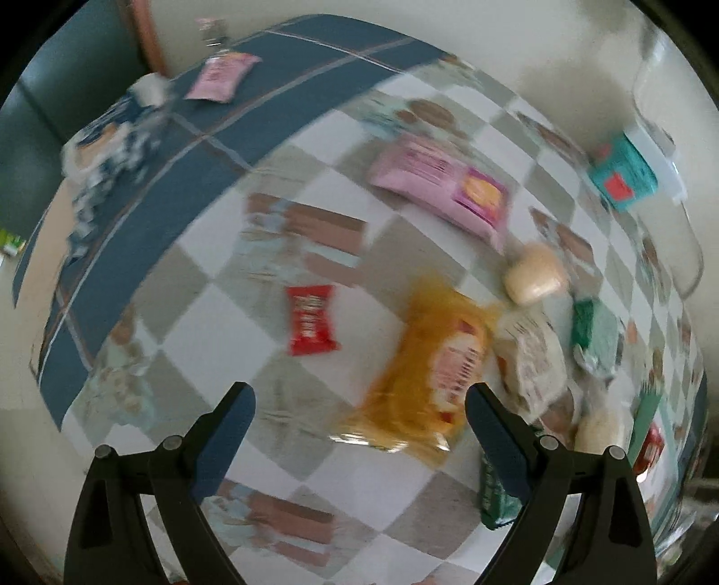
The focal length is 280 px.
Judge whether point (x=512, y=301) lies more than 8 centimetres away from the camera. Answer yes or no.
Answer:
yes
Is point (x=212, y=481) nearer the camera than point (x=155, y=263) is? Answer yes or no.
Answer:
yes
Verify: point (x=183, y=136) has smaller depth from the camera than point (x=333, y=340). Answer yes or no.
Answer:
no
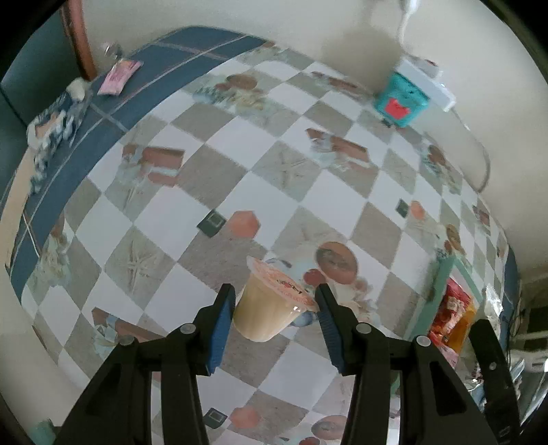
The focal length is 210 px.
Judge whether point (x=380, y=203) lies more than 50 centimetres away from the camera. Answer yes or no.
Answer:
no
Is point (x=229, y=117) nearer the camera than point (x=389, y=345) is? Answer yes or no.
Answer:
no
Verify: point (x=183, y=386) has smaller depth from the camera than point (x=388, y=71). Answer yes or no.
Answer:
yes
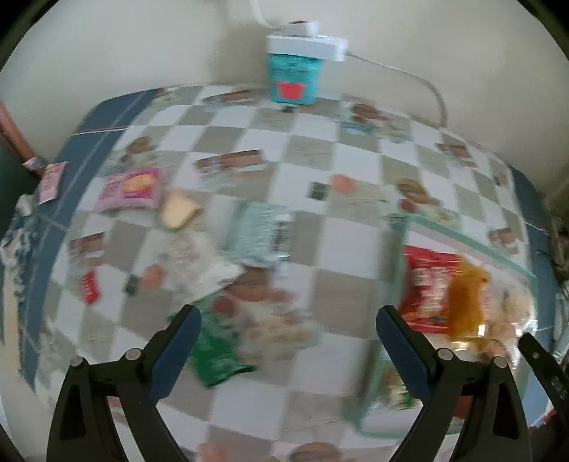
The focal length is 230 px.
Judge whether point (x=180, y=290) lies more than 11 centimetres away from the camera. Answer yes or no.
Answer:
yes
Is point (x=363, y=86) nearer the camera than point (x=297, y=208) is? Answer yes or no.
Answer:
no
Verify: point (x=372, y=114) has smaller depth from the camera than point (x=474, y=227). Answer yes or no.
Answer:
no
